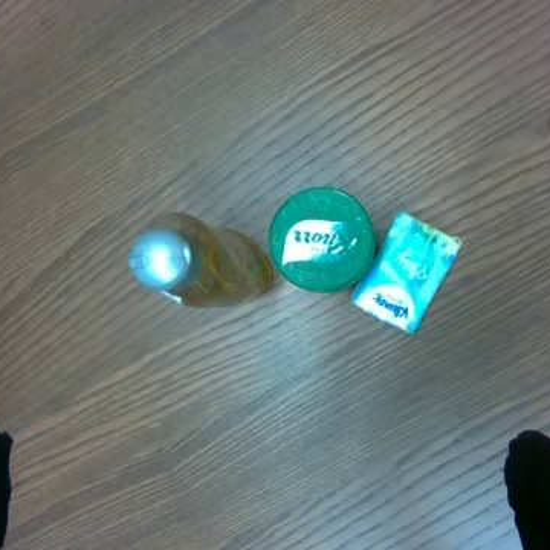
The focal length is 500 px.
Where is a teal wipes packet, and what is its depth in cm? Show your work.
Pixel: (394, 291)
Opposite edges: (380, 319), (430, 228)
Span in the image = √((430 - 380)² + (319 - 228)²) = 104 px
True span ≈ 7.3 cm
Depth = focal length · true span / span in the image = 500 · 7.3 / 104 = 35.1 cm
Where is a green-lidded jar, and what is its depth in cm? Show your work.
Pixel: (321, 234)
Opposite edges: (269, 239), (375, 239)
Span in the image = 375 - 269 = 106 px
True span ≈ 6.4 cm
Depth = focal length · true span / span in the image = 500 · 6.4 / 106 = 30.2 cm
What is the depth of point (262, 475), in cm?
39.5
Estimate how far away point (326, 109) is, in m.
0.389
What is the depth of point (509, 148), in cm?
36.4
